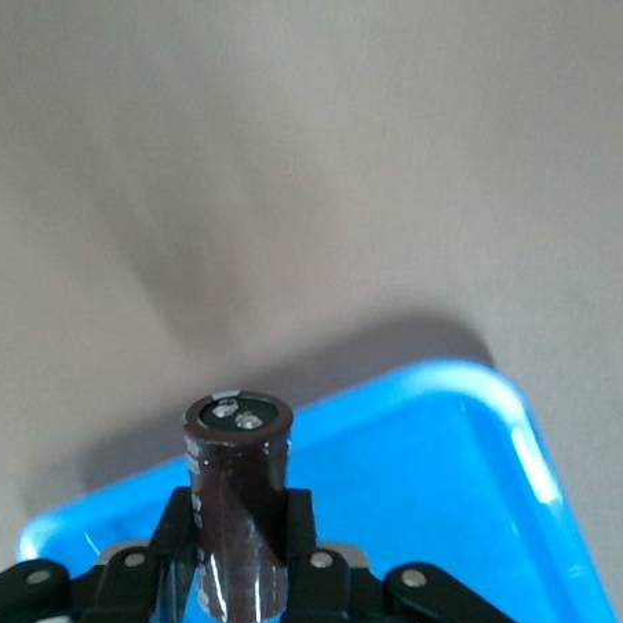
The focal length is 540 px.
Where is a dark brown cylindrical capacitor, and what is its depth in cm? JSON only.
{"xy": [237, 427], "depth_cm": 13.5}
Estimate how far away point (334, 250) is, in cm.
23.0
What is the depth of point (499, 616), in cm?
9.8
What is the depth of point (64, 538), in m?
0.259
